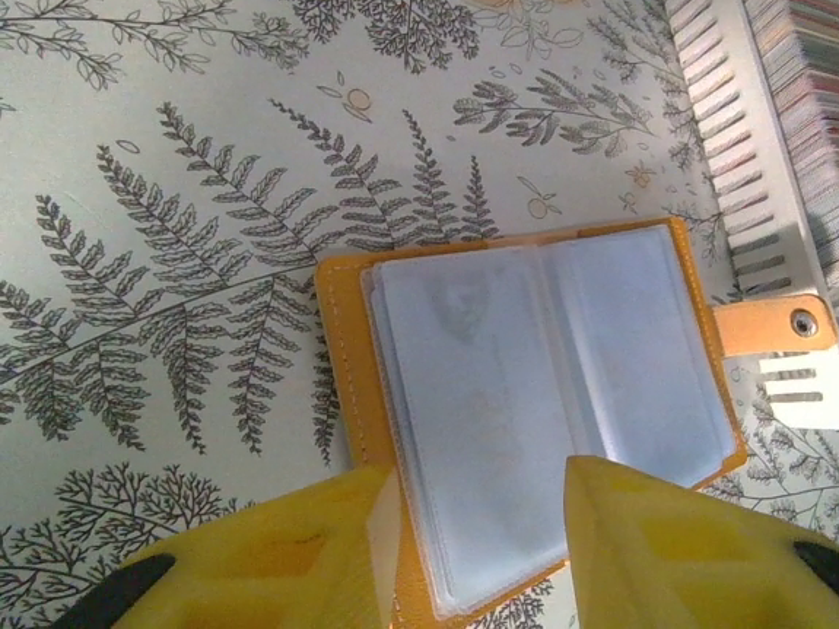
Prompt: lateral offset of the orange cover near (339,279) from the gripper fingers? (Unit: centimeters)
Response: My estimate is 3.7 centimeters to the left.

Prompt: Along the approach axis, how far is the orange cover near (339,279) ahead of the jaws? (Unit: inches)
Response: 2.6 inches or so.

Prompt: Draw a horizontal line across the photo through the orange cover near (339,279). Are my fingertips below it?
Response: Yes.

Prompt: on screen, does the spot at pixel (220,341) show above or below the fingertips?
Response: The spot at pixel (220,341) appears above the fingertips in the frame.

